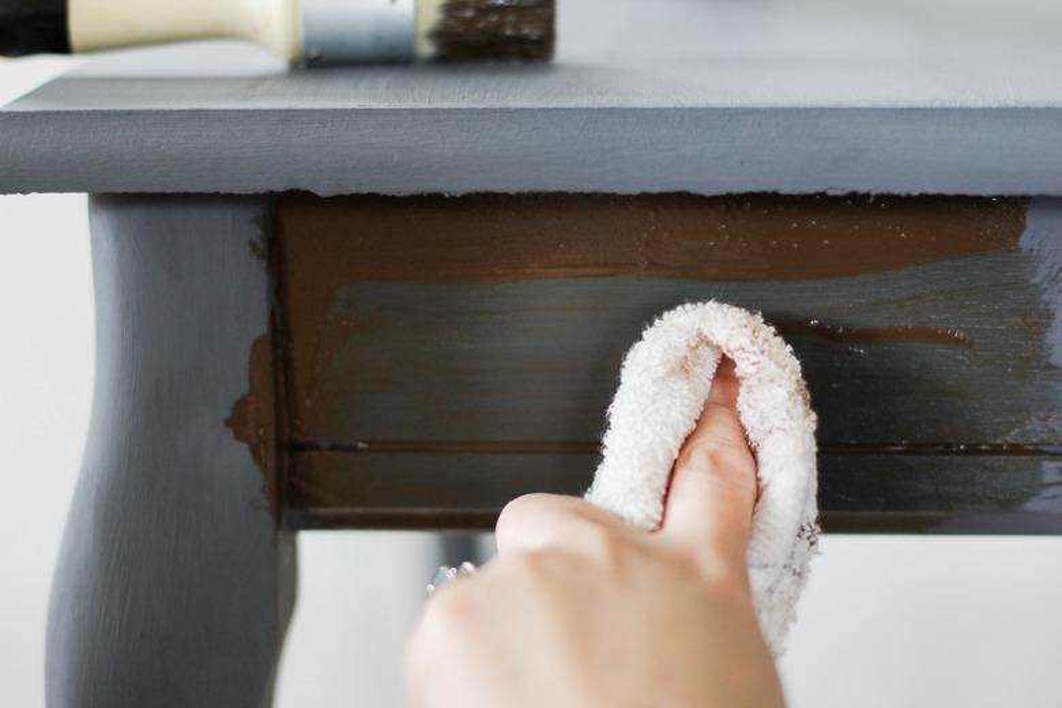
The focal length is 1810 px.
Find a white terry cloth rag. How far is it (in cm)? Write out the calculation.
Pixel: (767, 429)
Opposite edges: (661, 317), (780, 652)
Size in the image = sqrt((780 - 661)^2 + (652 - 317)^2) = 356 px
Real size: about 12.0 cm
Distance = focal length * real size / size in the image = 1810 * 12.0 / 356 = 61.0 cm
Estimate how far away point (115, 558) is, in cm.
65.3
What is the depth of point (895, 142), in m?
0.598
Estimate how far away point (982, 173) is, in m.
0.600
